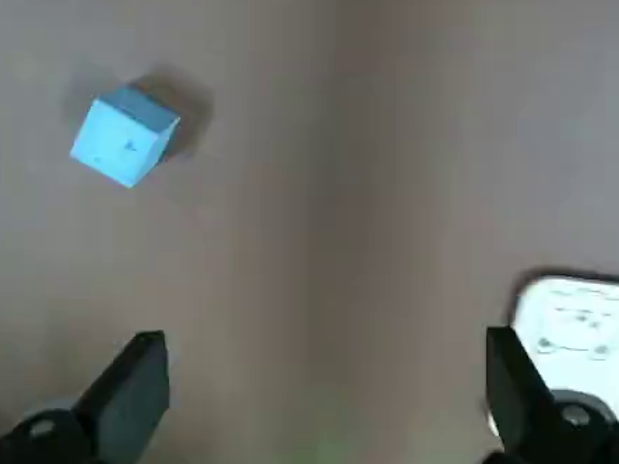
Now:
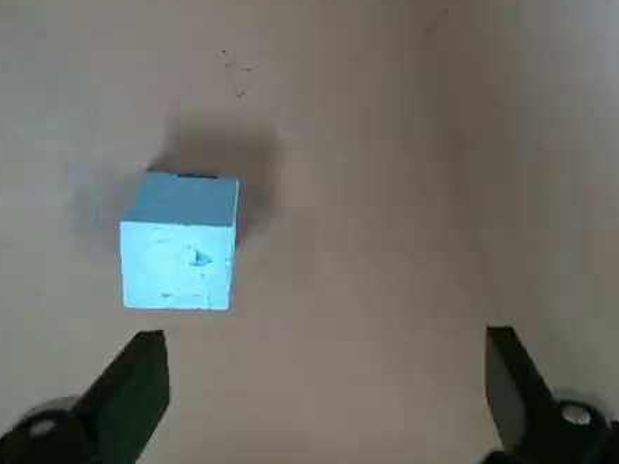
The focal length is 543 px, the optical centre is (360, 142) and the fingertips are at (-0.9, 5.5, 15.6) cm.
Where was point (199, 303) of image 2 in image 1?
[115, 175]
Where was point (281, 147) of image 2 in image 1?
[216, 109]
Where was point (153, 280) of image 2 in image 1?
[95, 146]
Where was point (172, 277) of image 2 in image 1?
[107, 150]
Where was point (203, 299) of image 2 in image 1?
[119, 173]
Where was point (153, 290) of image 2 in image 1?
[92, 152]
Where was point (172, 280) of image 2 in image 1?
[107, 152]
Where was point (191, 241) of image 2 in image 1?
[131, 132]
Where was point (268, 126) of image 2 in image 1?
[213, 92]
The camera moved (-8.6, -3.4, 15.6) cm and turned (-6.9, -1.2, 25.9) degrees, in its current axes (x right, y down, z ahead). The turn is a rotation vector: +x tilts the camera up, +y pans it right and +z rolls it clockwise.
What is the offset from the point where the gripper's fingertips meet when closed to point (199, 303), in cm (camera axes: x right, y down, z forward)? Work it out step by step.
Same point in image 1: (115, 175)
Lens distortion: small
With the camera's turn undone = (115, 175) rotated by (6.9, 1.2, -25.9) degrees = (155, 211)
Shift in y = 211 - 303 = -92 px
Pixels from centre = 211 - 142 = 69 px
Depth = (focal length * move down - pixels from centre * move ahead) / shift = (543 * (-3.4) - 69 * 15.6) / (-92) = (-1846.2 - 1076.4) / (-92) = -2922.6 / (-92) = 31.8 cm
Right of the camera = (x - centre x) * depth / focal length = (199 - 360) * 31.8 / 543 = -9.4 cm
Down from the camera = (y - centre y) * depth / focal length = (303 - 142) * 31.8 / 543 = 9.4 cm
From the fingertips = (right, down, depth) - fingertips = (-9.4, 9.4, 31.8) - (-0.9, 5.5, 15.6) = (-8.5, 3.9, 16.2) cm
Between the fingers? no
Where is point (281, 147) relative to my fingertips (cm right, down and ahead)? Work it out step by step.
Same point in image 1: (216, 109)
Lens distortion: small
With the camera's turn undone = (216, 109) rotated by (6.9, 1.2, -25.9) degrees = (212, 110)
Shift in x = 212 - 281 = -69 px
Pixels from centre = 212 - 360 = -148 px
Depth = (focal length * move right - pixels from centre * move ahead) / shift = (543 * (-8.6) - (-148) * 15.6) / (-69) = (-4669.8 - (-2308.8)) / (-69) = -2361 / (-69) = 34.2 cm
Right of the camera = (x - centre x) * depth / focal length = (281 - 360) * 34.2 / 543 = -5.0 cm
Down from the camera = (y - centre y) * depth / focal length = (147 - 142) * 34.2 / 543 = 0.3 cm
From the fingertips = (right, down, depth) - fingertips = (-5.0, 0.3, 34.2) - (-0.9, 5.5, 15.6) = (-4.1, -5.2, 18.6) cm
Between the fingers? no
